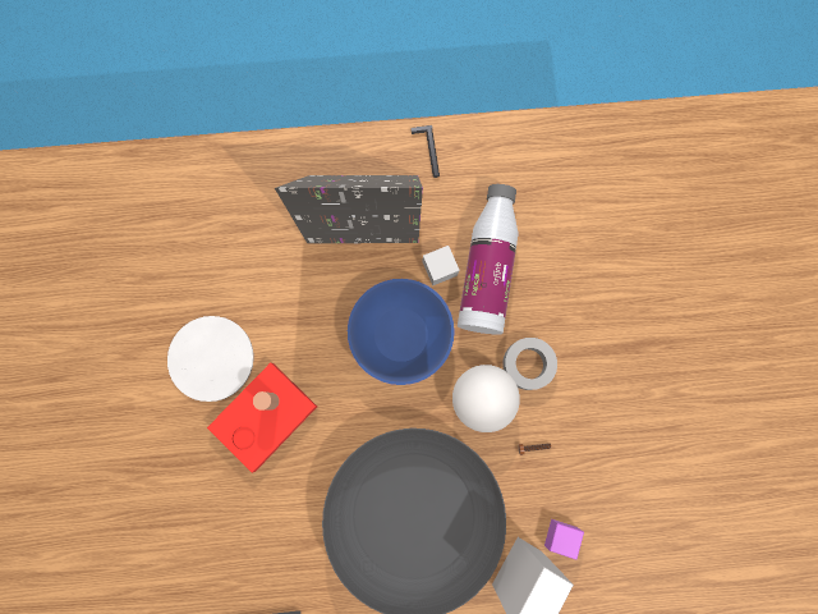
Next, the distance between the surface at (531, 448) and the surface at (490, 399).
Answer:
91mm
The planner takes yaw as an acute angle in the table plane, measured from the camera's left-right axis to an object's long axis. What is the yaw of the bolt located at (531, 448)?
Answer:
7°
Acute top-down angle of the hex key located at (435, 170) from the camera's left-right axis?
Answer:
82°
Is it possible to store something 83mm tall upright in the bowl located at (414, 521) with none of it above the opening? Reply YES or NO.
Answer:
NO
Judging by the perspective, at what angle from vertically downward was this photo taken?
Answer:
9°
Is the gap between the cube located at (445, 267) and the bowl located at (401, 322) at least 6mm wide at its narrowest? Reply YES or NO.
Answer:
YES
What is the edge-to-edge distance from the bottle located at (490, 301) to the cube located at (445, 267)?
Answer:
7mm
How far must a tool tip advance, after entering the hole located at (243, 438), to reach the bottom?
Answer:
4mm
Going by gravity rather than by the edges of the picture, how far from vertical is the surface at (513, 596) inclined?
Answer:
0°
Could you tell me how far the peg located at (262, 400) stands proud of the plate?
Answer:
41mm
